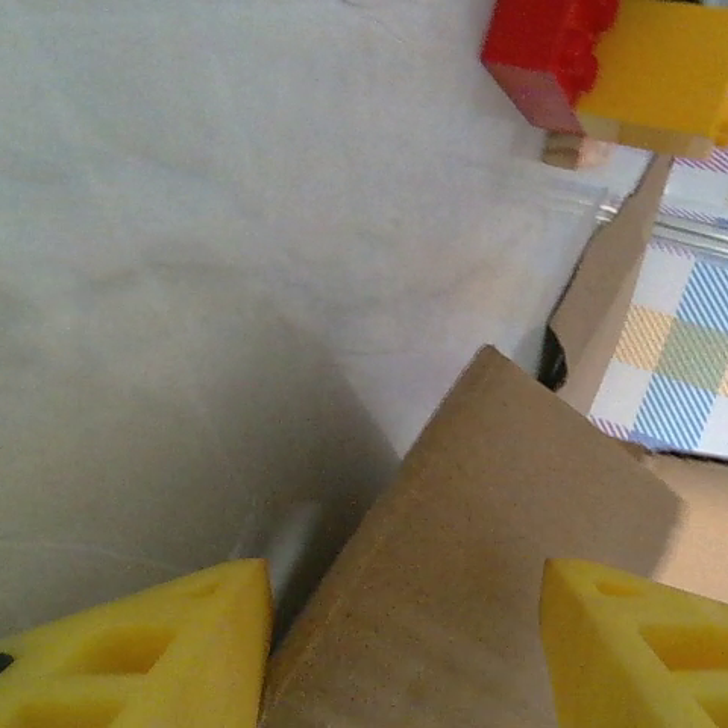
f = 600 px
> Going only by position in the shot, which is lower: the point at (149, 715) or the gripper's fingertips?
The point at (149, 715)
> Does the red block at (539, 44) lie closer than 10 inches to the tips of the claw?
Yes
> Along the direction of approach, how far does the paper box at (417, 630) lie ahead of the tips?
~0.005 meters
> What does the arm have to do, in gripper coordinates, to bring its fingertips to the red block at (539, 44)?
Right by 0.033 meters, up by 0.079 meters and forward by 0.094 meters
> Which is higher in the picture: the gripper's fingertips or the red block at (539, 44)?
The red block at (539, 44)
